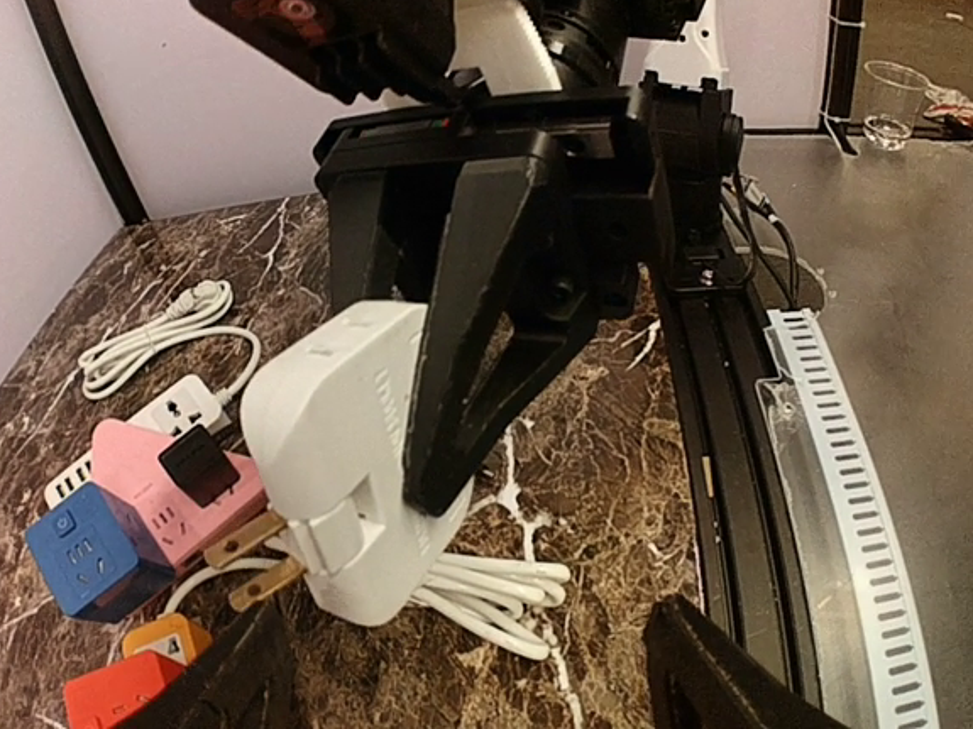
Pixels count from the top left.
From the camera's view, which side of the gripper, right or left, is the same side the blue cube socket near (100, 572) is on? left
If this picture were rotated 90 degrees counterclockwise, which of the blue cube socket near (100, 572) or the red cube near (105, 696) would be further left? the blue cube socket
